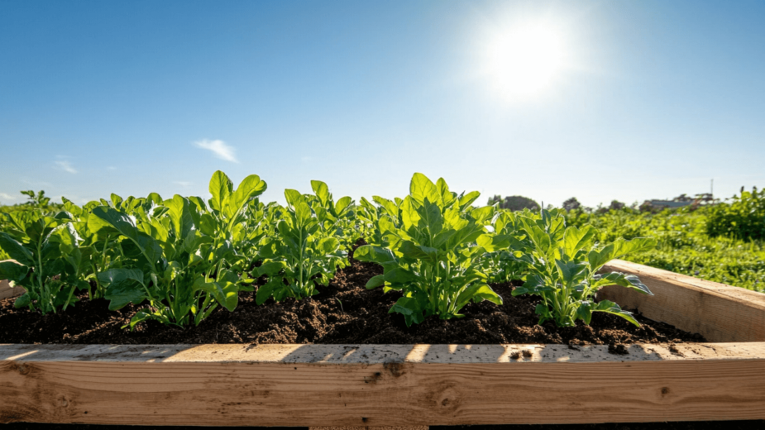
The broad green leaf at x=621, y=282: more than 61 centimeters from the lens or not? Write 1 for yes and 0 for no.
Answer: 1
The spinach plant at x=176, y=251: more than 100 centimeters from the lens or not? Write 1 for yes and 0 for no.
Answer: 0
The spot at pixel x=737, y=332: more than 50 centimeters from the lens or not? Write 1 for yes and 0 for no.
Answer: 1
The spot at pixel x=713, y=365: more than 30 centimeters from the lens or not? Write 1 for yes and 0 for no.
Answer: 1
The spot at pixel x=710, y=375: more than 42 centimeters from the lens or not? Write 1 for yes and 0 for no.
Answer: 1
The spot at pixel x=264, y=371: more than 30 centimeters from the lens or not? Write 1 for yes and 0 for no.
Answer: 1
